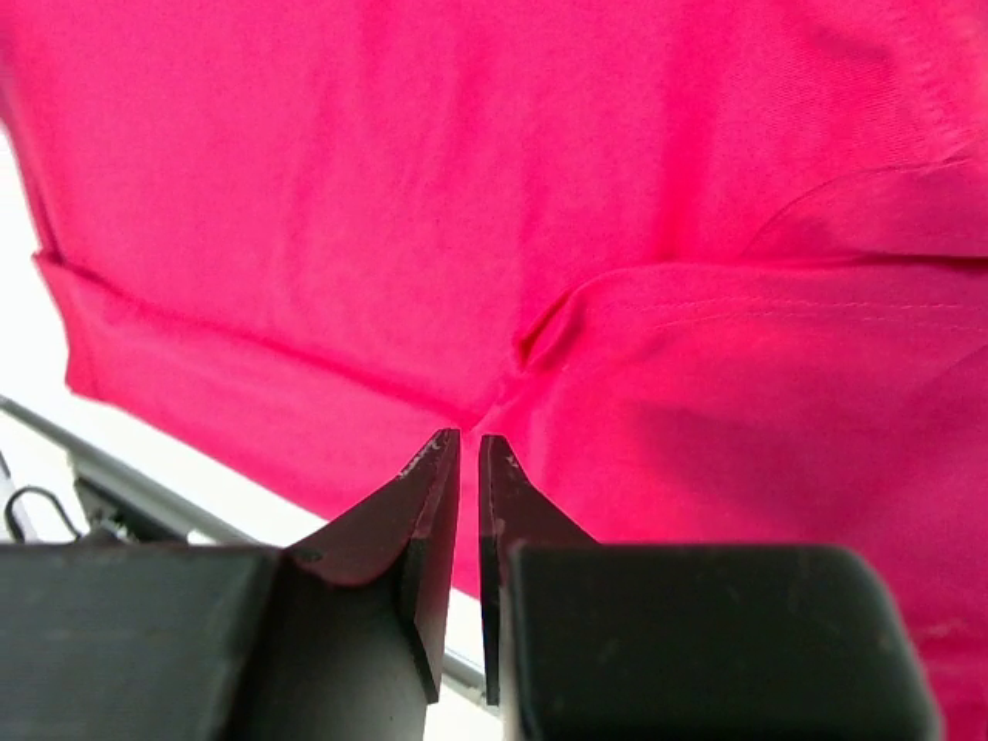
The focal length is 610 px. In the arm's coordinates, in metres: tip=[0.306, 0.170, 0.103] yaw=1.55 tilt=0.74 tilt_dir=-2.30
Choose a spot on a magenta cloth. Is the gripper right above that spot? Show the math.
Magenta cloth: pixel (664, 243)
Where the gripper would land: (611, 345)
Offset right in the image ≈ 0.013 m
Offset up in the image ≈ 0.037 m
Image right, in the arm's axes = (cos(yaw), sin(yaw)) = (cos(1.55), sin(1.55)) = (0.021, 1.000)
Image up, in the arm's axes = (-sin(yaw), cos(yaw)) = (-1.000, 0.021)
Move = offset right × image right + offset up × image up = 0.013 × (0.021, 1.000) + 0.037 × (-1.000, 0.021) = (-0.037, 0.014) m
New position = tip + move = (0.306, 0.170) + (-0.037, 0.014) = (0.269, 0.184) m
Distance to move = √((-0.037)² + 0.014²) = 0.040 m
Lined up (within 0.02 m)? 0.040 ≥ 0.02, so no
